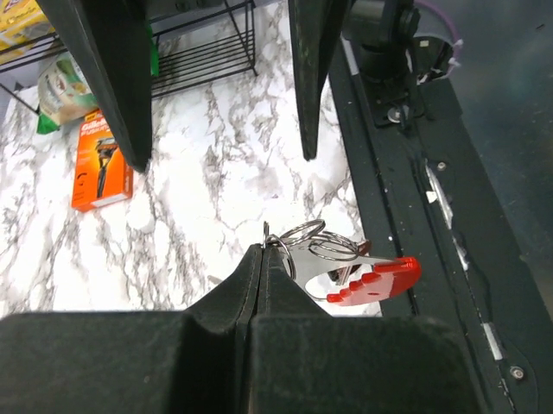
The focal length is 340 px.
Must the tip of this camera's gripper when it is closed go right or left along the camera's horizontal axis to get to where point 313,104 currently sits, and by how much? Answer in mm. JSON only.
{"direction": "right", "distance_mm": 18}

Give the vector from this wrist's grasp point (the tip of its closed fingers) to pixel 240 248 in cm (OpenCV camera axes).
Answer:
(-4.6, 3.3, 31.7)

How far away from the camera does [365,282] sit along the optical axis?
0.178 meters

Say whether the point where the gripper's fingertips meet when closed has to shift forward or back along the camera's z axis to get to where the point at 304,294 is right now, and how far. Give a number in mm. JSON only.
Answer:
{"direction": "back", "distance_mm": 58}

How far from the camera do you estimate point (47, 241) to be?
56.9 centimetres

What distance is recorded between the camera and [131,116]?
12.9 centimetres

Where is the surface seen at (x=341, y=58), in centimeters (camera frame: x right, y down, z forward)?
(10.4, -25.3, 55.6)

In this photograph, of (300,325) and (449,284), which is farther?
(449,284)

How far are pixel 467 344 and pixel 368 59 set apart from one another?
15.04 inches

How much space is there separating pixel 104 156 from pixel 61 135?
0.561 feet

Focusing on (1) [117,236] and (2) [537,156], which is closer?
(2) [537,156]

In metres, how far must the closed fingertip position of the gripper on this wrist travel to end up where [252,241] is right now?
0.318

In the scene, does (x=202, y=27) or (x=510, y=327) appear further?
(x=202, y=27)

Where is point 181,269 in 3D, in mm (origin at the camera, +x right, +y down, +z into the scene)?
(-139, 83, 479)

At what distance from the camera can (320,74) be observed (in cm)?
12.2

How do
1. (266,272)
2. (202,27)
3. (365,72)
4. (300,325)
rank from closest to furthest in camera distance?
(300,325) < (266,272) < (365,72) < (202,27)

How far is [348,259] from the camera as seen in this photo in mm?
159

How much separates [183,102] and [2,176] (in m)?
0.409

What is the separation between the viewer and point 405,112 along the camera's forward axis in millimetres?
467

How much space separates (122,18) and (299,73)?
2.93 inches

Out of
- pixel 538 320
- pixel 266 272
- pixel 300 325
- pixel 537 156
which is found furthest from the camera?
pixel 537 156

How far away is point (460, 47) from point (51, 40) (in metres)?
0.621

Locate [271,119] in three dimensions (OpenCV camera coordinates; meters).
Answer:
(-0.011, -0.146, 0.540)

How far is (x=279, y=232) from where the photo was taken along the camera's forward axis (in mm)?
460

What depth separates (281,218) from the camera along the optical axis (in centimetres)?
46.7

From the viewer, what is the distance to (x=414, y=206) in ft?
1.393

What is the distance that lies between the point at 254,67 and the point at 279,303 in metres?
0.563
